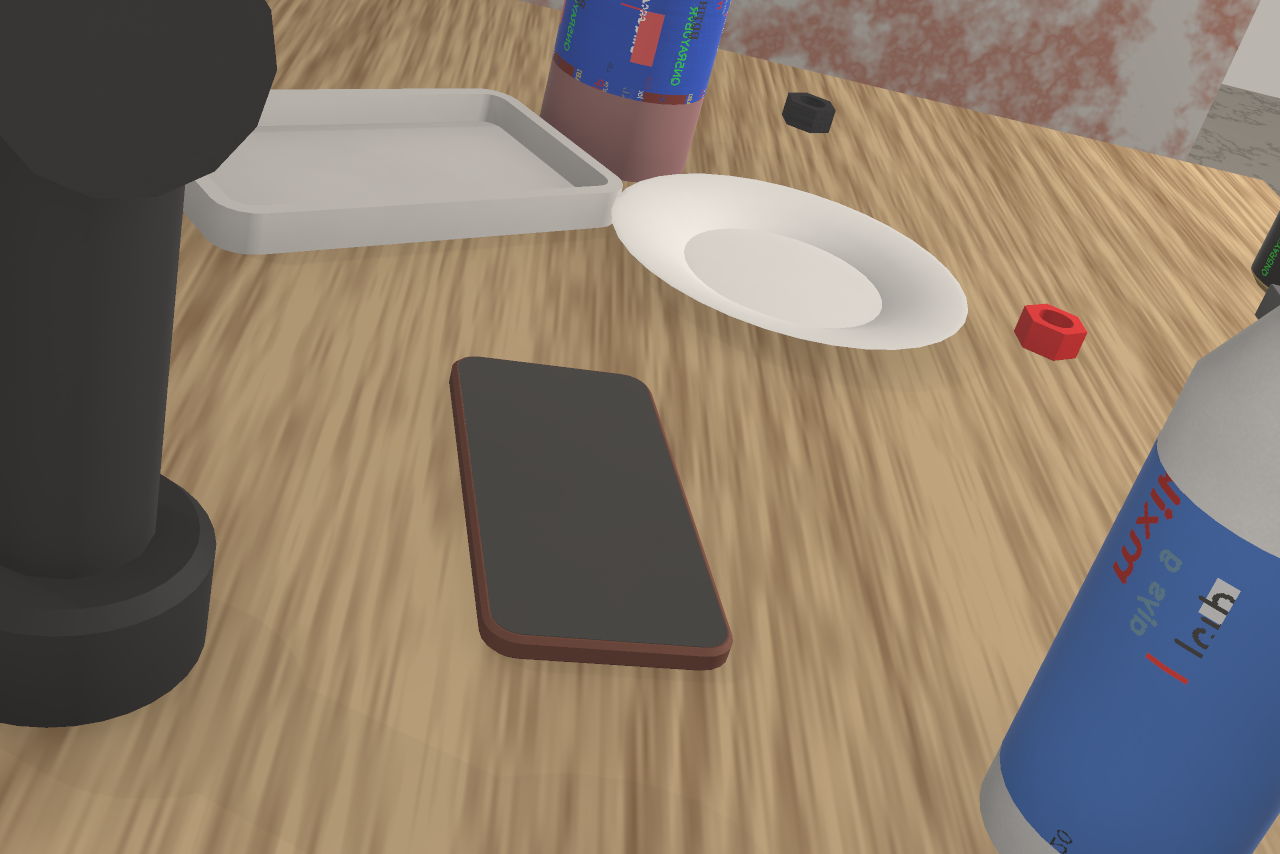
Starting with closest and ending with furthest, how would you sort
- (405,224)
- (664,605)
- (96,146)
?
(96,146), (664,605), (405,224)

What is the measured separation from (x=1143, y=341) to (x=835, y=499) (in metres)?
0.26

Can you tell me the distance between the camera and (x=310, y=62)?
72.1cm

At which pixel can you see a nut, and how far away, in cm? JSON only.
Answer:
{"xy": [808, 112], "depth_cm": 81.3}

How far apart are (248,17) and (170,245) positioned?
0.06m

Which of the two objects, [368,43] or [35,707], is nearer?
[35,707]

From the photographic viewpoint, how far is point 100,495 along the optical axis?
31.1 cm

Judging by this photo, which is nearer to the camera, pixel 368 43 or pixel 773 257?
pixel 773 257

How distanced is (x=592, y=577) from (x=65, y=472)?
0.15 metres

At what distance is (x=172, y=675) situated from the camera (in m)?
0.34

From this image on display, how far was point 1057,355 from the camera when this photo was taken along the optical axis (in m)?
0.63

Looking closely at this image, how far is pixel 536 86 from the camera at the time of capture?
0.77 m

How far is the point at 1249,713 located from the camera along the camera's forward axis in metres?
0.32

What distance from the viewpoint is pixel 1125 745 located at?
33.2 centimetres

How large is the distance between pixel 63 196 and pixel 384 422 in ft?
0.66

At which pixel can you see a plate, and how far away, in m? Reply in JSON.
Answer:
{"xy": [789, 261], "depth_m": 0.646}

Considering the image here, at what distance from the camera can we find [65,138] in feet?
0.83

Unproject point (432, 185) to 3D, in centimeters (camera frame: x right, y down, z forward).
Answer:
(-9.0, -10.4, 62.4)

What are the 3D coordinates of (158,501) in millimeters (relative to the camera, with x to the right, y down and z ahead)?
(-116, 18, 349)
